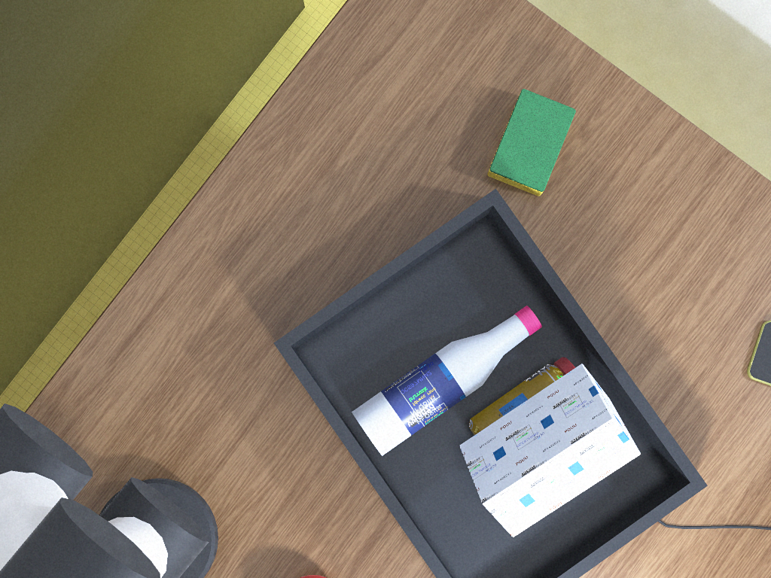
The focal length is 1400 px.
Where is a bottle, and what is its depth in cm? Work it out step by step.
Location: (440, 382)
Edges: (366, 434), (535, 315)
Span in pixels = √((535 − 366)² + (434 − 315)²) = 207 px
Physical span ≈ 23.1 cm
Depth = focal length × physical span / span in pixels = 1400 × 23.1 / 207 = 156.2 cm
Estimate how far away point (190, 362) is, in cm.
161.4
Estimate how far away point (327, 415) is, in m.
1.535
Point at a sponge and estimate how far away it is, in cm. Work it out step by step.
Location: (531, 142)
Edges: (514, 186), (549, 99)
Span in pixels = √((549 − 514)² + (186 − 99)²) = 94 px
Physical span ≈ 10.8 cm
Depth = focal length × physical span / span in pixels = 1400 × 10.8 / 94 = 160.9 cm
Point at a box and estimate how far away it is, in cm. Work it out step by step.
Location: (547, 451)
Edges: (479, 494), (614, 406)
Span in pixels = √((614 − 479)² + (494 − 406)²) = 161 px
Physical span ≈ 16.7 cm
Depth = focal length × physical span / span in pixels = 1400 × 16.7 / 161 = 145.2 cm
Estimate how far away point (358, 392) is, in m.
1.609
